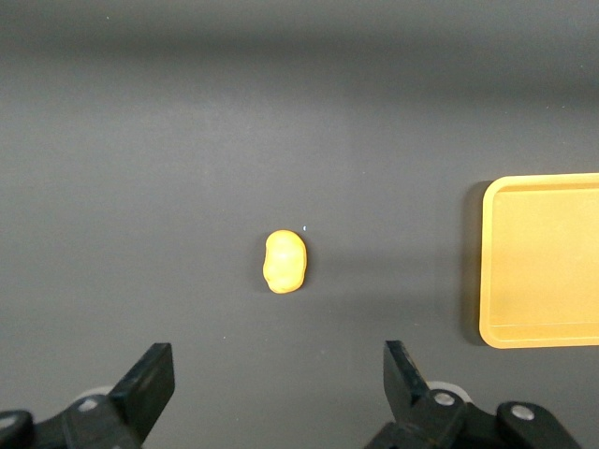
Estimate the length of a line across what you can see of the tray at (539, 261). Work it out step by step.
True span ≈ 26.5 cm
Edges: (539, 176), (539, 346)
Span in the image = 346 - 176 = 170 px
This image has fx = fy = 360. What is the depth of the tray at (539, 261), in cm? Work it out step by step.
Distance = focal length · true span / span in the image = 360 · 26.5 / 170 = 56.1 cm
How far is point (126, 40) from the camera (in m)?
0.535
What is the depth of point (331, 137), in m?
0.551
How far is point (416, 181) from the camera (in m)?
0.558
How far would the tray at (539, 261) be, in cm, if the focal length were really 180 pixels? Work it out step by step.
Distance = focal length · true span / span in the image = 180 · 26.5 / 170 = 28.1 cm
